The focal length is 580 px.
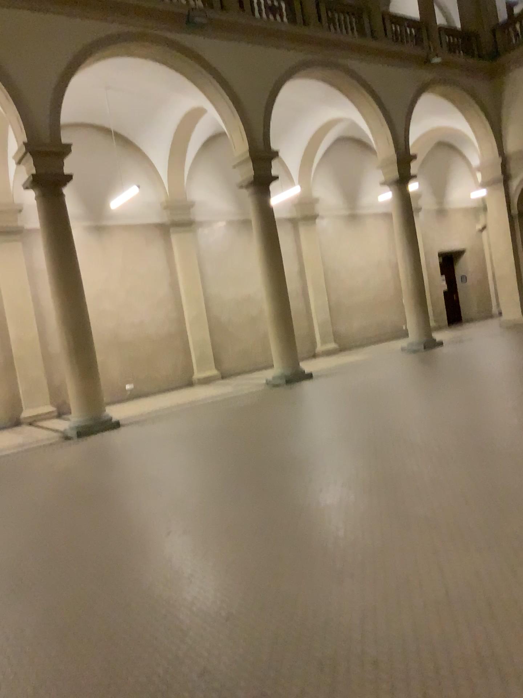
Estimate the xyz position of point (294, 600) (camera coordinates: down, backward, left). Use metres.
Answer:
(1.31, -2.95, -0.17)

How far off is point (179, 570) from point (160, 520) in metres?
1.04

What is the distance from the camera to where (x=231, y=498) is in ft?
15.7

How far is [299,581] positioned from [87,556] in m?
1.66

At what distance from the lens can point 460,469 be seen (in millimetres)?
4566

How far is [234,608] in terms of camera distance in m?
2.96

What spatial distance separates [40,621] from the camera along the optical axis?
313 cm

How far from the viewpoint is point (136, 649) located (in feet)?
8.90

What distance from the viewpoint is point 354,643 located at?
2.49 m

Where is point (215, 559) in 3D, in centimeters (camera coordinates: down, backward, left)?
(136, -363, 28)

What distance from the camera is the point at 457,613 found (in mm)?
2600

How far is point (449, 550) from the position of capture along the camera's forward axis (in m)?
3.25

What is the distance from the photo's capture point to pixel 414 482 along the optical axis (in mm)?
4461

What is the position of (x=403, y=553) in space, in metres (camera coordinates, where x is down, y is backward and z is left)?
(1.21, -3.30, -0.81)
